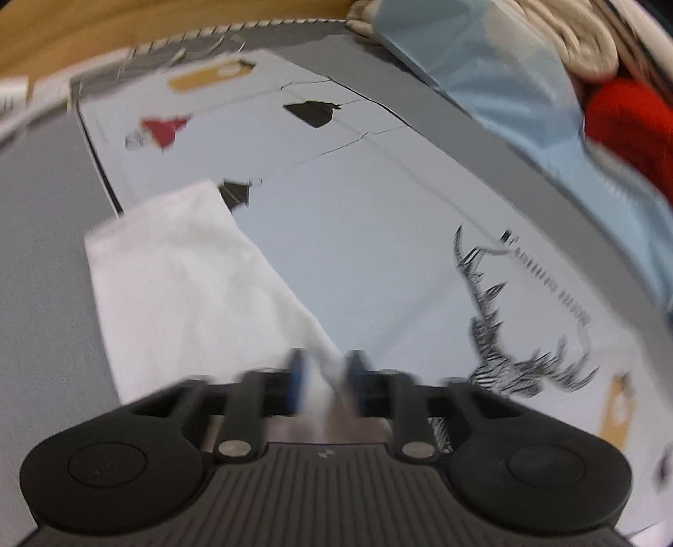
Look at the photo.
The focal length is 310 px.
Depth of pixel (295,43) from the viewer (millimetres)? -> Roughly 349 millimetres from the viewpoint.
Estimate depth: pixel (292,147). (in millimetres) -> It's roughly 218 millimetres from the lens.
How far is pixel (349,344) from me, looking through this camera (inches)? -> Pixel (349,344) sits about 5.9 inches away.
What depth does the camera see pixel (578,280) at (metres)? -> About 0.205 metres from the camera.
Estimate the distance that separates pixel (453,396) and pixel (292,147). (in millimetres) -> ~201 millimetres
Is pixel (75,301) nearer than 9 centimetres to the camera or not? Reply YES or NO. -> NO
